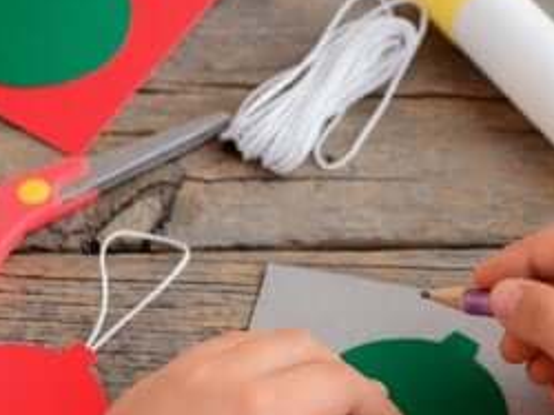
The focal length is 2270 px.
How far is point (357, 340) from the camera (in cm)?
76.8
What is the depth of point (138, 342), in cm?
76.9
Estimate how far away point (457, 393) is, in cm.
75.6
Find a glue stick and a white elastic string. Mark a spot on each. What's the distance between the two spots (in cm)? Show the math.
Glue stick: at (532, 61), depth: about 80.5 cm
White elastic string: at (329, 87), depth: about 81.4 cm
Gap in the image plane: about 7.3 cm
Depth gap = 81.4 - 80.5 = 0.9 cm
Distance = sqrt(gap in the image plane^2 + depth gap^2) = sqrt(7.3^2 + 0.9^2) = 7.4 cm
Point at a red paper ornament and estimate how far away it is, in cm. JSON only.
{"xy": [9, 413], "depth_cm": 74.5}
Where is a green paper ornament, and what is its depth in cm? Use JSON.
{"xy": [431, 413], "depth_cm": 75.1}
